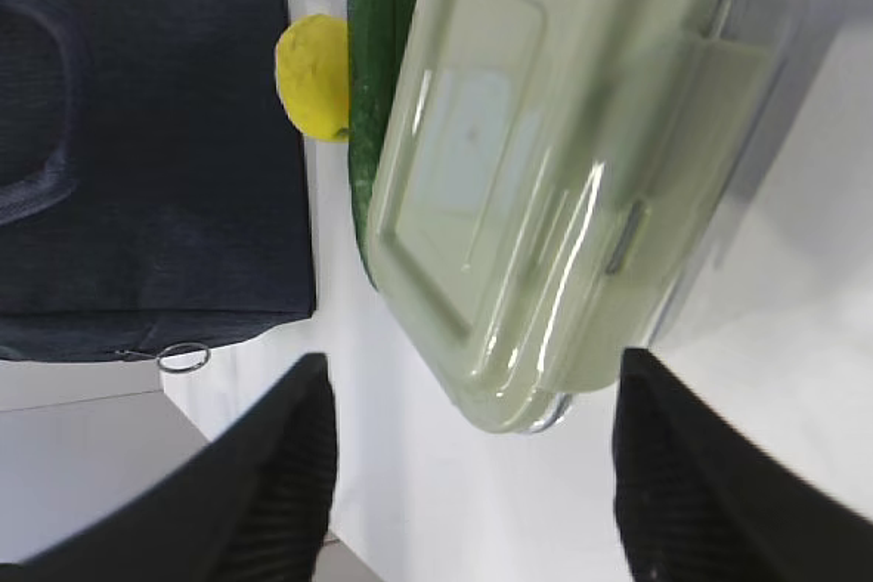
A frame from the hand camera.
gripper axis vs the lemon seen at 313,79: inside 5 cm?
no
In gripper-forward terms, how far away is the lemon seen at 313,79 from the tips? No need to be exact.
roughly 23 cm
